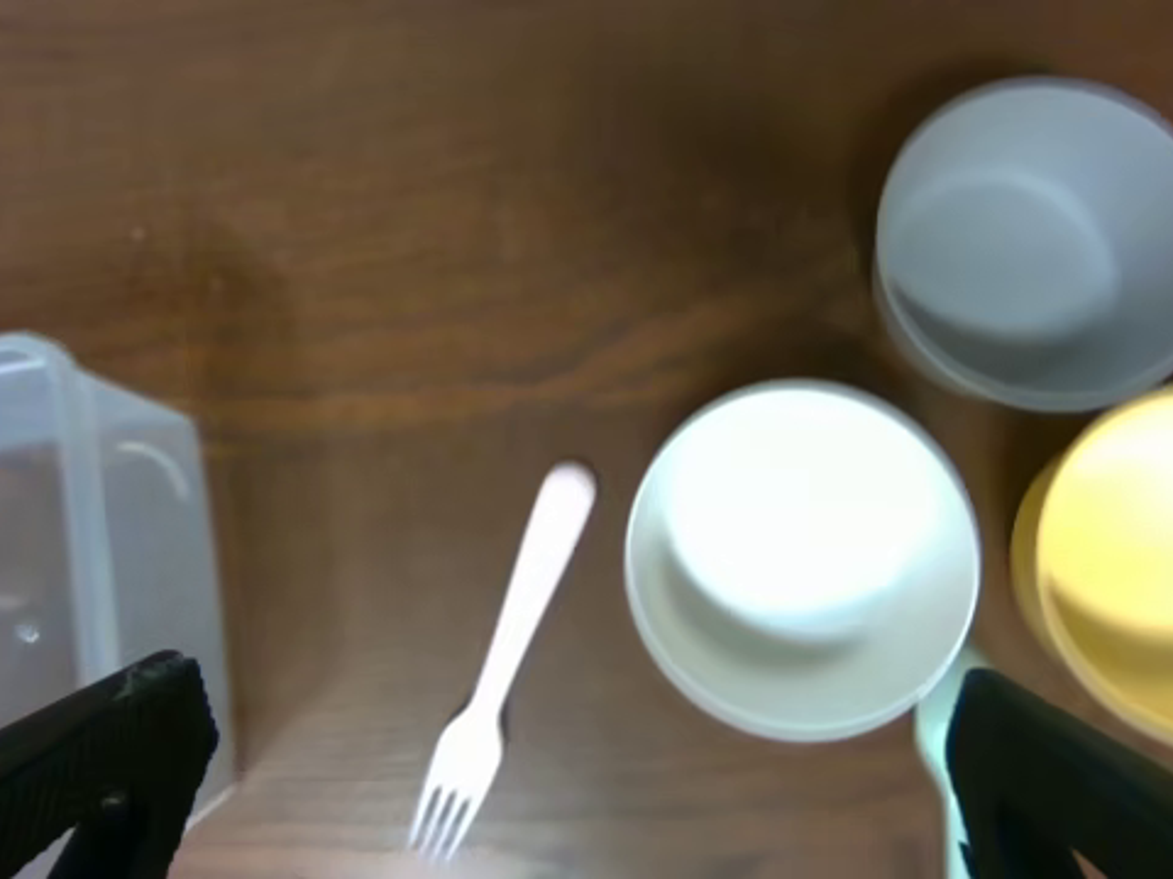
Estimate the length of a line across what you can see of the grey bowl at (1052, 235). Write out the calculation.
True span ≈ 11.9 cm
Edges: (1052, 79), (1052, 411)
Apparent span = 411 − 79 = 332 px
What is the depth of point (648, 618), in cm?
28.0
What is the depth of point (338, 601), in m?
0.328
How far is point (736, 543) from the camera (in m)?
0.316
